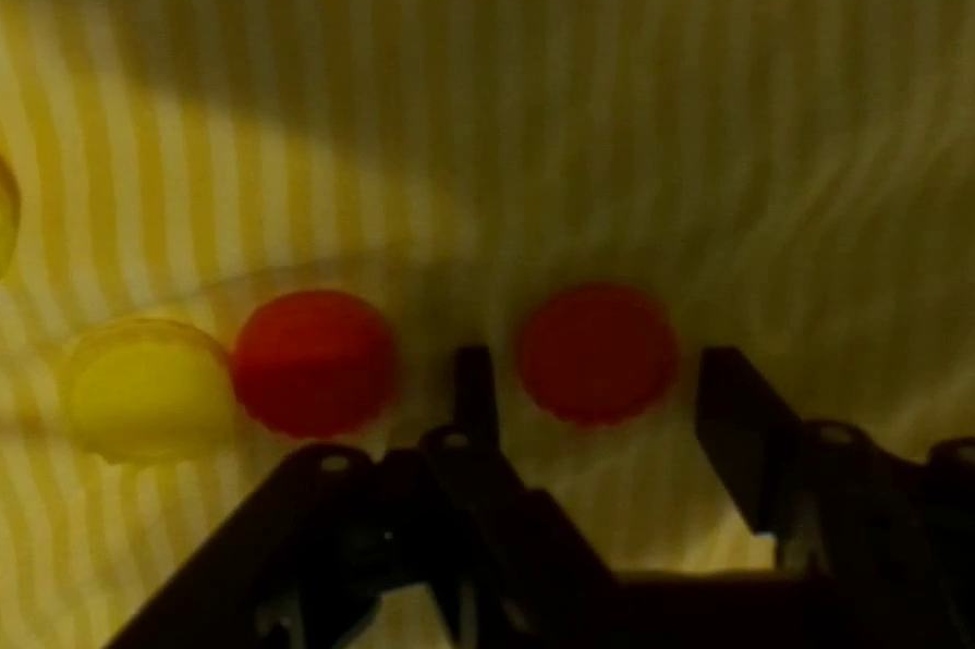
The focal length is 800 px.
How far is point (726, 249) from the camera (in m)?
0.149
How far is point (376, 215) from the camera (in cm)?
14.2
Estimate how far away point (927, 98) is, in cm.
14.0
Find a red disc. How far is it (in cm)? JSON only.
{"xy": [598, 355], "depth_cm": 15.2}
